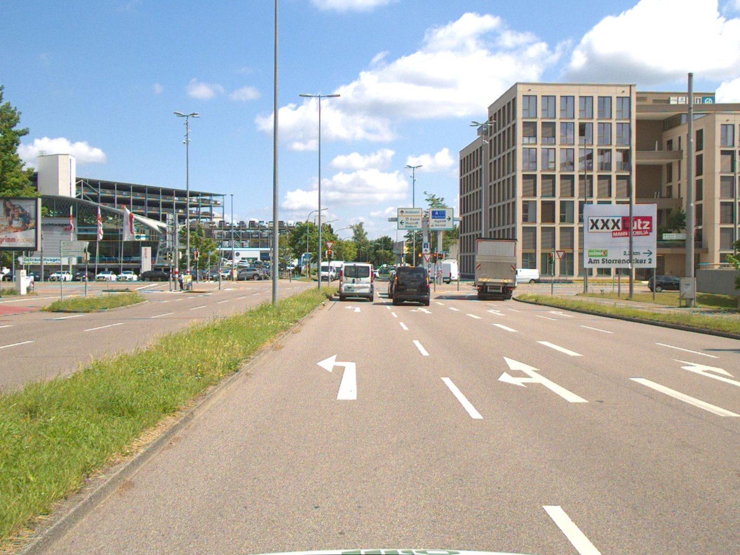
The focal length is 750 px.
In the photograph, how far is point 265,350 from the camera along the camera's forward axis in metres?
13.6

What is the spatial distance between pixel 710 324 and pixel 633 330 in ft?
7.64

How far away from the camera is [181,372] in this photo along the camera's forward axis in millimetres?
9789

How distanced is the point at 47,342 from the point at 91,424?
11318 millimetres

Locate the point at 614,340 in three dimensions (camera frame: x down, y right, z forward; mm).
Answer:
(1396, 5735, 17572)

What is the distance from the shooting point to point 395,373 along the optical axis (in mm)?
11534

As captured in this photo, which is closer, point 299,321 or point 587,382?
point 587,382

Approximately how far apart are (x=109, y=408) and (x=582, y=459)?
4.36 metres

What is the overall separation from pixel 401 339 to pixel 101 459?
12.2m

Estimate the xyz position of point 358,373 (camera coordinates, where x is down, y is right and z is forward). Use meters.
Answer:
(1.41, -0.17, 11.53)

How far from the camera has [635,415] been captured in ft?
27.3

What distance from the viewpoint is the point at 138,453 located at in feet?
19.1

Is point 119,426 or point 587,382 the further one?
point 587,382

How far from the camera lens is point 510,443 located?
6.84 m

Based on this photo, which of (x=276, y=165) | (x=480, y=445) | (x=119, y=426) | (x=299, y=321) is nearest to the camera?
(x=119, y=426)

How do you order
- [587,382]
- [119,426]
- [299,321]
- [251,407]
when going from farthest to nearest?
[299,321], [587,382], [251,407], [119,426]

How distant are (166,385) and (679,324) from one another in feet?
62.4

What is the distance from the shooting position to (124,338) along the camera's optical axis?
55.1 ft

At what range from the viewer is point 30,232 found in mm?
41106

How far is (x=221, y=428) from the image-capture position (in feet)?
24.4

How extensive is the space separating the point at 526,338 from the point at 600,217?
3695cm

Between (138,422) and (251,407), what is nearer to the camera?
(138,422)

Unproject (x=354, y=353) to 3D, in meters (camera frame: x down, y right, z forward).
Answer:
(1.38, -0.29, 14.18)
